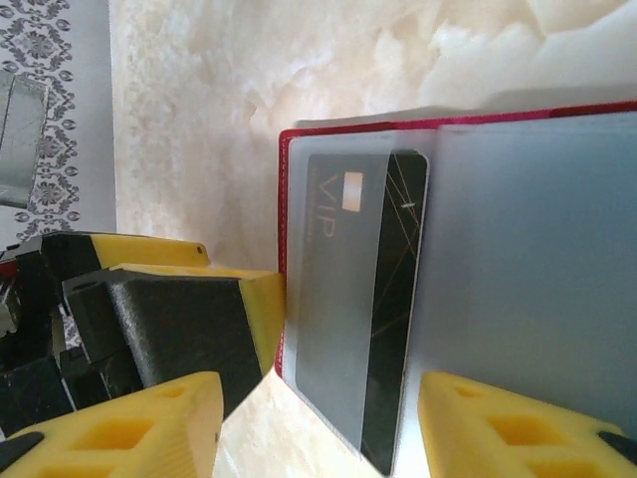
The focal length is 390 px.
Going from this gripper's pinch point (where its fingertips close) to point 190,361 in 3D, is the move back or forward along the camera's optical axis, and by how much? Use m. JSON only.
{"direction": "forward", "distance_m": 0.020}

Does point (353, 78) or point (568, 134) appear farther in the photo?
point (353, 78)

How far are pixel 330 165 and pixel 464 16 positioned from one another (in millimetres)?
56

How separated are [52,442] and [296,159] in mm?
112

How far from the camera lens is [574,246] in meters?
0.07

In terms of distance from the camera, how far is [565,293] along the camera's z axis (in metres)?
0.07

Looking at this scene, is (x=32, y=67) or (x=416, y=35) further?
(x=32, y=67)

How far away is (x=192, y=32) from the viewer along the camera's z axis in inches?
9.56

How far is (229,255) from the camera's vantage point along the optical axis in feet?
0.72

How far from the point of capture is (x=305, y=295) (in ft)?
0.48

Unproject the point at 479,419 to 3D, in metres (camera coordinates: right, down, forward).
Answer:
(0.028, 0.031, 0.067)

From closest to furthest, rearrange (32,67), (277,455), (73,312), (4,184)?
(73,312)
(4,184)
(277,455)
(32,67)

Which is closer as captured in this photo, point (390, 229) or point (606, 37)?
point (606, 37)

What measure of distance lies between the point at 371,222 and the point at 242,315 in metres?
0.05

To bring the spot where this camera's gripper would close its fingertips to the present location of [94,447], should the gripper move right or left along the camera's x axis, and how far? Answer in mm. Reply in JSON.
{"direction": "left", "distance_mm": 40}

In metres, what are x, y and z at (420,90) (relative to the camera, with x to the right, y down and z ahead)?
(0.028, -0.042, 0.108)

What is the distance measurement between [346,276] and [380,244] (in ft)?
0.06

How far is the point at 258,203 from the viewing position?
0.19 m

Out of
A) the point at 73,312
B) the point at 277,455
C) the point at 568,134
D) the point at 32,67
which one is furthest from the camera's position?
the point at 32,67

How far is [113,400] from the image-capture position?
0.08 metres

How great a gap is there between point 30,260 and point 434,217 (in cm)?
15.3

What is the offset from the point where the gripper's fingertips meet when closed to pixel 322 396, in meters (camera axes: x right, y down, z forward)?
(0.001, 0.021, 0.049)

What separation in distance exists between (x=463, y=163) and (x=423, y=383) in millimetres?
52

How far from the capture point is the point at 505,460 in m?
0.06

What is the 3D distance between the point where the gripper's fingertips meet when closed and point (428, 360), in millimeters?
30

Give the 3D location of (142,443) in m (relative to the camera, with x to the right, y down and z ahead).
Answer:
(-0.028, 0.032, 0.062)

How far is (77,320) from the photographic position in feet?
0.33
